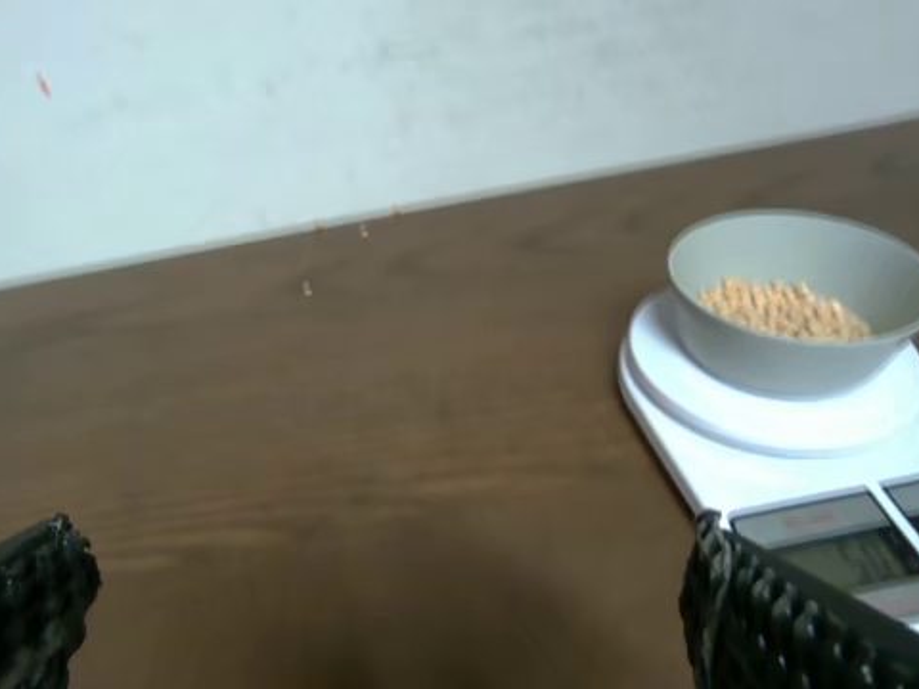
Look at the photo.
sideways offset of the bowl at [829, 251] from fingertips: Right 24.2 cm
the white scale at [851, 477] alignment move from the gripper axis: Right 21.0 cm / down 10.7 cm
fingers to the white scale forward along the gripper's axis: 15.7 cm
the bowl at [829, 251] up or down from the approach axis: Down
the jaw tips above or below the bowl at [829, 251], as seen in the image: Below
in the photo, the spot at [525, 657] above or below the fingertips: Below
